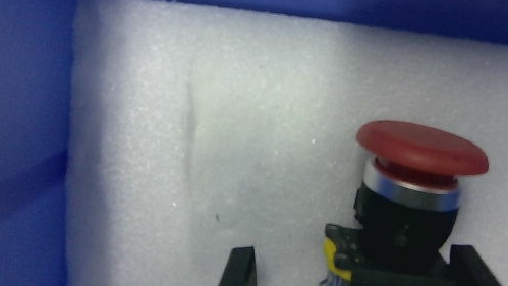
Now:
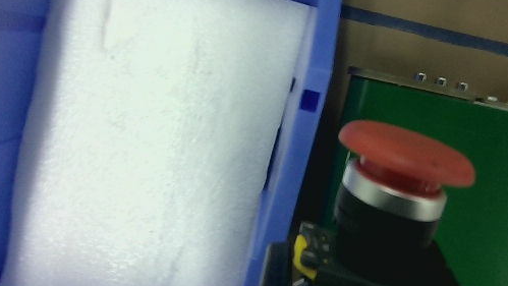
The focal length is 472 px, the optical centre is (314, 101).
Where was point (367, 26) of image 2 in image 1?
out of view
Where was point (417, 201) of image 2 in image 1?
moved
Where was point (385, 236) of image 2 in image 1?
moved
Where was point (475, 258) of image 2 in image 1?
out of view
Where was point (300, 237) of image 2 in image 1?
on the gripper
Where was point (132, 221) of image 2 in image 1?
out of view
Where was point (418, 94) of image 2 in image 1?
out of view
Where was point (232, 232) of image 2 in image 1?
out of view
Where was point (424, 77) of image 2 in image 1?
out of view
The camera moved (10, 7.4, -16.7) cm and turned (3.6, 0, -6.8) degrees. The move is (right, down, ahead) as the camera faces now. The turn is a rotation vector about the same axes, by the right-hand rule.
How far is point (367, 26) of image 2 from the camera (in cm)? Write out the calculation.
Same point in image 1: out of view, so can't triangulate
Estimated depth ≈ 36.4 cm
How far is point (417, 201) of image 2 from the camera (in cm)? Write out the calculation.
Same point in image 1: it moved, so can't triangulate
Estimated depth ≈ 13.7 cm
